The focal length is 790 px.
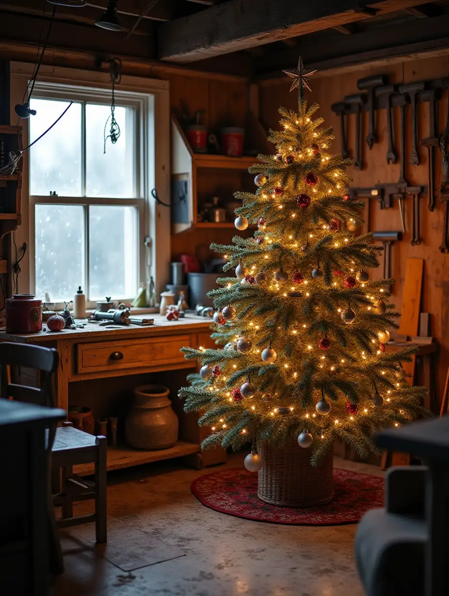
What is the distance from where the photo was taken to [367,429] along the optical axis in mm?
3984

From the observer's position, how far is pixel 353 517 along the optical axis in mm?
3924

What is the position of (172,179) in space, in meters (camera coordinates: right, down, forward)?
(-0.35, -0.79, 5.25)

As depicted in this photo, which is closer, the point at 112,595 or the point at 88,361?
the point at 112,595

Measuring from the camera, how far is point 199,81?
17.7 feet

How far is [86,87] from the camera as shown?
15.8 feet

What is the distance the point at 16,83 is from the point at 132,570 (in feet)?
9.14

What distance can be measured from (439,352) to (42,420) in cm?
281

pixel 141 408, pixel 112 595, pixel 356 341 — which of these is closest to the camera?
pixel 112 595

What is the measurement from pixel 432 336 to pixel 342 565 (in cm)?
176

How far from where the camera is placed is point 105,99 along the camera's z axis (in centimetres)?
496

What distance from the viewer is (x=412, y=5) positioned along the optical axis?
3.77m

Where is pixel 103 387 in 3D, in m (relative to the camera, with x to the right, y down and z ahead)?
(-0.77, 0.56, 4.97)

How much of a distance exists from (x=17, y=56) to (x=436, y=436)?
11.3 feet

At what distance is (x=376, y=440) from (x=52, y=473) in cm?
238

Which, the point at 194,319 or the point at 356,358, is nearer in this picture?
the point at 356,358

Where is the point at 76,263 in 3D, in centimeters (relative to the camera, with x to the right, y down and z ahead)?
(-93, -22, 494)

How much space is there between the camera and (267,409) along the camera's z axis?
402cm

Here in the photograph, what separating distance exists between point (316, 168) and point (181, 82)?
1.70 m

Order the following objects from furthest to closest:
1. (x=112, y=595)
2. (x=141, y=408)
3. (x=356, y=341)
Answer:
(x=141, y=408) → (x=356, y=341) → (x=112, y=595)

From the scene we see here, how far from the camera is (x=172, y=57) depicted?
4.98 m

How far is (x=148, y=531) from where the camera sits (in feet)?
12.4

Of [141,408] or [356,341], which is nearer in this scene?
[356,341]
